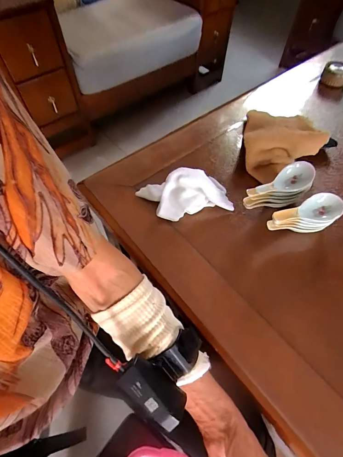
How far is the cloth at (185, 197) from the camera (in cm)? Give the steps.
Edge pixels: (136, 196), (217, 181)
Physical size ≈ 13.8 cm
Apparent size = sqrt((217 - 136)^2 + (196 - 181)^2) = 82 px
Focal length ≈ 260 px
Depth = focal length * physical size / apparent size = 260 * 13.8 / 82 = 43.8 cm
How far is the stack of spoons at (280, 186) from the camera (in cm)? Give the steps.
Edge pixels: (246, 209), (314, 168)
Physical size ≈ 13.2 cm
Apparent size = sqrt((314 - 246)^2 + (209 - 168)^2) = 79 px
Depth = focal length * physical size / apparent size = 260 * 13.2 / 79 = 43.4 cm
